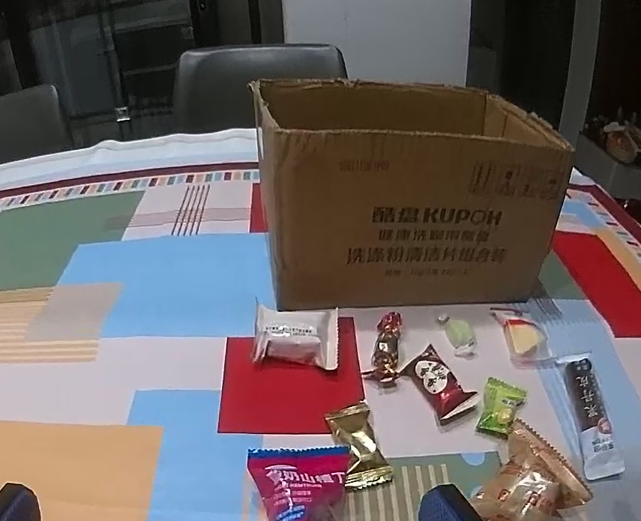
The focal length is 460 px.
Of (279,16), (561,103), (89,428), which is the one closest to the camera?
(89,428)

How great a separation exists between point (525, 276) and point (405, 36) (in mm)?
1199

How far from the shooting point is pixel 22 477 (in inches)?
8.60

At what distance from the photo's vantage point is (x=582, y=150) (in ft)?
7.417

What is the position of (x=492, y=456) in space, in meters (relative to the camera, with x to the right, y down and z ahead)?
(0.114, 0.116, 0.260)

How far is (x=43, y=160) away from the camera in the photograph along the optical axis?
68.1 cm

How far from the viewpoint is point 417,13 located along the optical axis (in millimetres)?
1280

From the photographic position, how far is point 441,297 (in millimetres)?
370

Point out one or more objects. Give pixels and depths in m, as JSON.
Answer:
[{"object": "table", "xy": [10, 447], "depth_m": 0.235}]

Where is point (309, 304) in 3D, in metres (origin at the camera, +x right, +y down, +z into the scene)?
(-0.009, 0.034, 0.355)

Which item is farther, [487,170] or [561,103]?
[561,103]

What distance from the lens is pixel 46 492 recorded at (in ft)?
0.698

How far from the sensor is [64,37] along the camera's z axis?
4.261 ft

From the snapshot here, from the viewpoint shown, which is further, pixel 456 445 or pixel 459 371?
pixel 459 371

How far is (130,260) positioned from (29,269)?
115mm

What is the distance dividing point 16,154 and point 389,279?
30.88 inches

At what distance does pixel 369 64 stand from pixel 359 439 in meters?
1.344

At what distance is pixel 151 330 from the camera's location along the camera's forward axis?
1.100 feet
